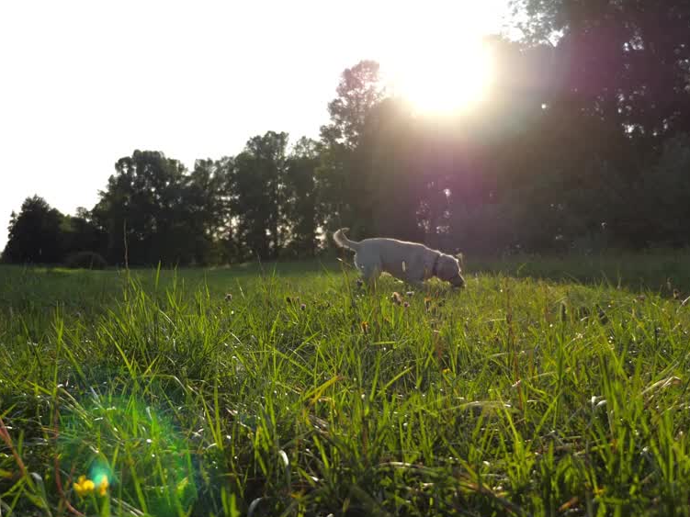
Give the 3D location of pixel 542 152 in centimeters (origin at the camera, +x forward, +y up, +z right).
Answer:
(2225, 420, 763)

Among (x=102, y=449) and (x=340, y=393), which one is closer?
(x=102, y=449)

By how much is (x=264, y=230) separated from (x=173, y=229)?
1127 centimetres

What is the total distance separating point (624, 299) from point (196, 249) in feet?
129

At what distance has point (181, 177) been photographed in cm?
5161

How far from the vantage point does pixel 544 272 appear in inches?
430

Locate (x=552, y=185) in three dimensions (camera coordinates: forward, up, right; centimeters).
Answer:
(2092, 274, 751)

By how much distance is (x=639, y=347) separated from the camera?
2.82 meters

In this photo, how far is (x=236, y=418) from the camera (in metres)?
1.71

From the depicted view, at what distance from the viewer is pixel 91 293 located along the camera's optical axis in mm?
5574

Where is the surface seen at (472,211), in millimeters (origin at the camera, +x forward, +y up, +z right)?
(23753, 2024, 5290)

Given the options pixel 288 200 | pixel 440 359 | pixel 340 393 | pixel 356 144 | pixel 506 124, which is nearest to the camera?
pixel 340 393

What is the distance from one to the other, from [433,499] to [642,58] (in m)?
25.1

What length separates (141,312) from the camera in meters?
2.87

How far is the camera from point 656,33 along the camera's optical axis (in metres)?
22.0

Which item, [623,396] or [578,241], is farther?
[578,241]

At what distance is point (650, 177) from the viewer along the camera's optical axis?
18.0m

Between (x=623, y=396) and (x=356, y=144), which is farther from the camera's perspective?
(x=356, y=144)

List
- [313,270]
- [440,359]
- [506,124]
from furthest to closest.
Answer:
[506,124] → [313,270] → [440,359]

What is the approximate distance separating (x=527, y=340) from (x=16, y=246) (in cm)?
3630

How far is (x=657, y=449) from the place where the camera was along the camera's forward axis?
1412 mm

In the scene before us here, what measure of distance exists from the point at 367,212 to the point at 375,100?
919 cm

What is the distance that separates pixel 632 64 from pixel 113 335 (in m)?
24.7
